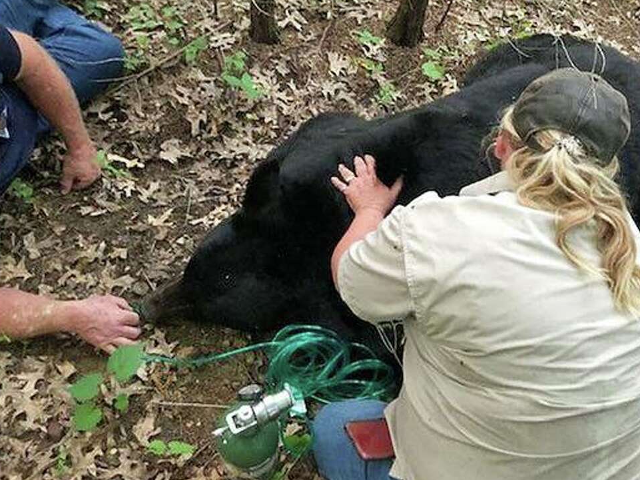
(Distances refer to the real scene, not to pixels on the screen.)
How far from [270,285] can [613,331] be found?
68.4 inches

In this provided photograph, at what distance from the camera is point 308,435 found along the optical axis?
3.17 metres

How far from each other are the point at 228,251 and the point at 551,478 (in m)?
1.79

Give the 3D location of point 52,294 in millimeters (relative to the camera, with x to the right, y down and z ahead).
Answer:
(-1280, 260, 3568)

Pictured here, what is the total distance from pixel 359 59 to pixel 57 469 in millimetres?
2960

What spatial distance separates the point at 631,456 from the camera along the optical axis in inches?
79.4

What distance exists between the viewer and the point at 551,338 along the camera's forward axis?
179 cm

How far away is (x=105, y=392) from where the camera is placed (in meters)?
3.27

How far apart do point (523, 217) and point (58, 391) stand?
2283mm

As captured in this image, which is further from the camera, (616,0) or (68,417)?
(616,0)

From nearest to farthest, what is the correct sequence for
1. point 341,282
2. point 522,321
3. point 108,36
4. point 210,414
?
1. point 522,321
2. point 341,282
3. point 210,414
4. point 108,36

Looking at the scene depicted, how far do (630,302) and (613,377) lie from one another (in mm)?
194

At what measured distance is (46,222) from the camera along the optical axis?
381 cm

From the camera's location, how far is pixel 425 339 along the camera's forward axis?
210 cm

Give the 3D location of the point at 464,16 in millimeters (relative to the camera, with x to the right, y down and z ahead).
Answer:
(1016, -1574, 5119)

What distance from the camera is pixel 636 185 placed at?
3.45 m

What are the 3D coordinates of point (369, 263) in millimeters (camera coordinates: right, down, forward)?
(140, 66, 2096)

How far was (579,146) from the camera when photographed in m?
1.93

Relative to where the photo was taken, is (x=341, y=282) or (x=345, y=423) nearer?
(x=341, y=282)

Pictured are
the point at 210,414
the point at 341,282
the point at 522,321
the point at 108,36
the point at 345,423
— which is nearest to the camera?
the point at 522,321

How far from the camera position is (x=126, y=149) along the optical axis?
13.5 feet

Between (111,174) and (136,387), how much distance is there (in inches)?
49.2

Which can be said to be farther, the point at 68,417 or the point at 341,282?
the point at 68,417
